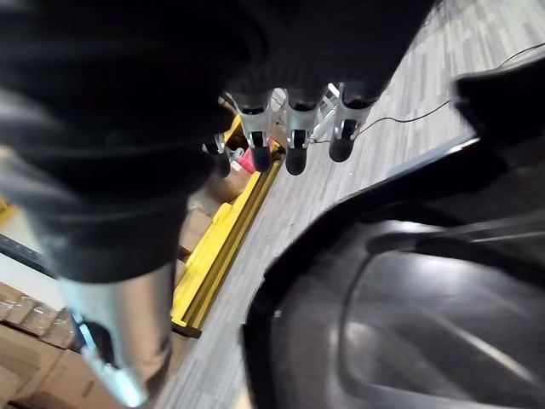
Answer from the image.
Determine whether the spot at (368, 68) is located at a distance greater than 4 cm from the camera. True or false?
true
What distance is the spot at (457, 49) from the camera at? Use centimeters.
Its depth is about 113.8 cm.
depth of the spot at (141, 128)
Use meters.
About 0.058 m.
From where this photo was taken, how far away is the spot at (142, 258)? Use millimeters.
Estimated at 80 mm.
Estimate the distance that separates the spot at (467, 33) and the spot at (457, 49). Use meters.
Roughly 0.105 m in a straight line.
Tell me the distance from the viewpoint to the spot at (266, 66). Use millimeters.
76 mm from the camera.
